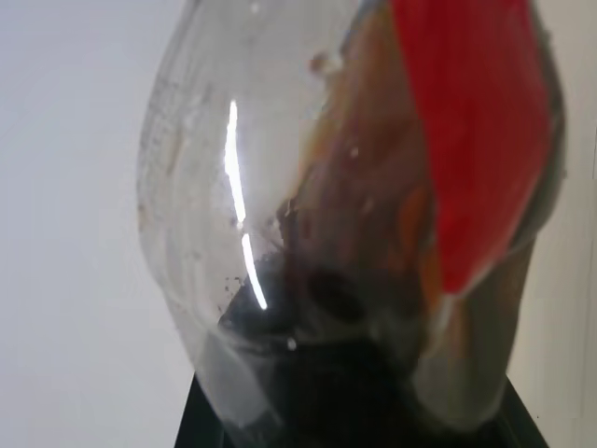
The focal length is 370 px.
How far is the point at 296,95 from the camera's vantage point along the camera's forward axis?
7.64 inches

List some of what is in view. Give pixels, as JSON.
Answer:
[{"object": "dark drink", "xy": [355, 281]}]

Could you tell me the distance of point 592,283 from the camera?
20.5 cm

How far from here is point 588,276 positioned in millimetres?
207
